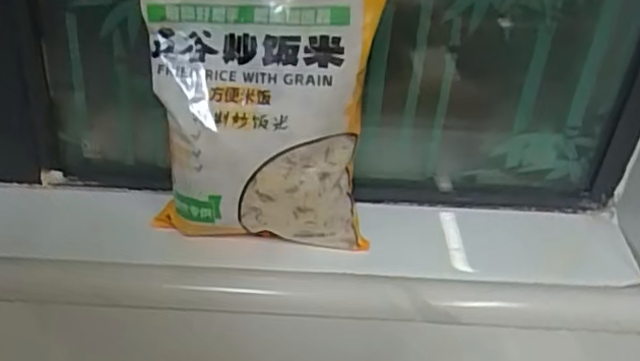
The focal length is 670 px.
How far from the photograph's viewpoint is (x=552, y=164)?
50.7 centimetres

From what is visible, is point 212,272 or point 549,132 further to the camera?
point 549,132

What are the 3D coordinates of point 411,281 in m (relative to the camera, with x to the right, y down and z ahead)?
(0.057, 0.063, 0.427)

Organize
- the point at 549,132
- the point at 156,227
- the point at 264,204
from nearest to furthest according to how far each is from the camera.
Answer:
the point at 264,204
the point at 156,227
the point at 549,132

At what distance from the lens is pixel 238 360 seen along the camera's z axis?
0.436 meters

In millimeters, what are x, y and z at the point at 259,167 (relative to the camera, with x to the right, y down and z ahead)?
(-36, -8, 393)

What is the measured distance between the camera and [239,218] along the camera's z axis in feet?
1.377

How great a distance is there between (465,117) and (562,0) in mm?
190

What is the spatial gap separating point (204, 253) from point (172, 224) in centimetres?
3.6

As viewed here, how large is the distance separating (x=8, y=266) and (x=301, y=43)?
0.766 feet

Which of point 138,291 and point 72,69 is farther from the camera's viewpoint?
point 72,69

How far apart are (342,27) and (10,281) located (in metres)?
0.259

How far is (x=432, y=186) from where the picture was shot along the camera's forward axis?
0.500 m

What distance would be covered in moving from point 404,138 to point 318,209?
0.183 metres

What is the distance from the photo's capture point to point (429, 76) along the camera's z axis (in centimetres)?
53.0

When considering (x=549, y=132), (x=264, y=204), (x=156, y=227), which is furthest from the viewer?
(x=549, y=132)

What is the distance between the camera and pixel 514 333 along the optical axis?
0.423m

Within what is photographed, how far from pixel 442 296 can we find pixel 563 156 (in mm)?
157

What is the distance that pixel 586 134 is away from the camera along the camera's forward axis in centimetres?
49.5

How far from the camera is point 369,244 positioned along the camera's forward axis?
1.481 feet

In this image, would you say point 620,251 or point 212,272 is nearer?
point 212,272

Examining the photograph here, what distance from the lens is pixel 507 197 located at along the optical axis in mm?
504

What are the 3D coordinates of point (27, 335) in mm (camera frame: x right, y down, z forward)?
(-192, 101, 427)
